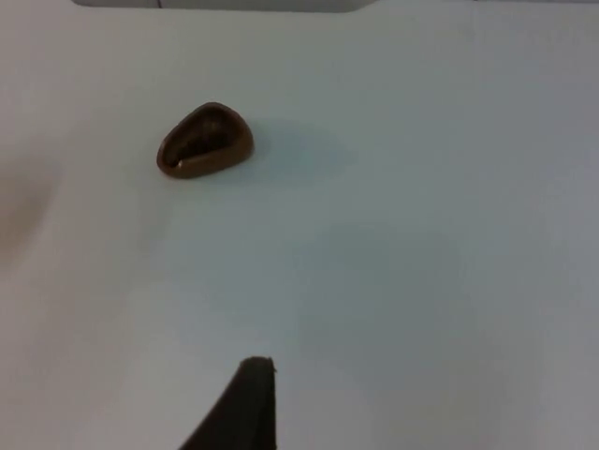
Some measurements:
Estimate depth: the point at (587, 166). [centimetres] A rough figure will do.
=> Roughly 53 centimetres from the viewpoint.
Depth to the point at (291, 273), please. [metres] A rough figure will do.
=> Approximately 0.48 metres.
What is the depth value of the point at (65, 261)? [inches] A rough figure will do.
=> It's roughly 20 inches from the lens.
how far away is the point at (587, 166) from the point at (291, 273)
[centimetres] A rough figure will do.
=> 29 centimetres or so.
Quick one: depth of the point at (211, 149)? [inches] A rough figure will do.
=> 21 inches from the camera.
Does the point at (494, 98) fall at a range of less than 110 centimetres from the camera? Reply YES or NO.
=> YES
